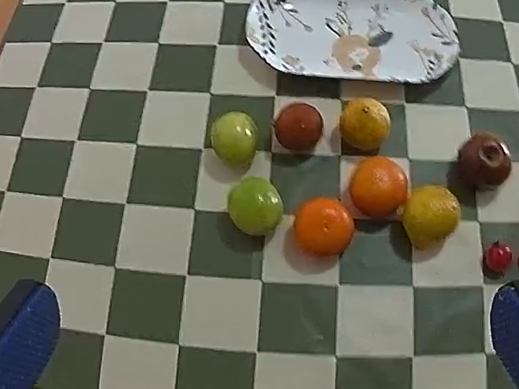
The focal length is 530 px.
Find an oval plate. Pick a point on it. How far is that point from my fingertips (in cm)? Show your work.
Where the fingertips would meet: pixel (271, 266), depth ~ 13.1 cm
Oval plate: pixel (353, 33), depth ~ 69.1 cm
Forward = object depth - fingertip depth = 69.1 - 13.1 = 56.0 cm
Right of the fingertips ~ 10.8 cm
Down from the fingertips ~ -16.2 cm
Total distance = sqrt(forward**2 + right**2 + down**2) = sqrt(56.0**2 + 10.8**2 + (-16.2)**2) = 59.3 cm
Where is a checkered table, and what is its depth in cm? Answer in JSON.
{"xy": [132, 318], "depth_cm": 52.3}
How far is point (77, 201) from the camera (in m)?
0.59
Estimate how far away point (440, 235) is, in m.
0.53
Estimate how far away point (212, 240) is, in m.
0.56
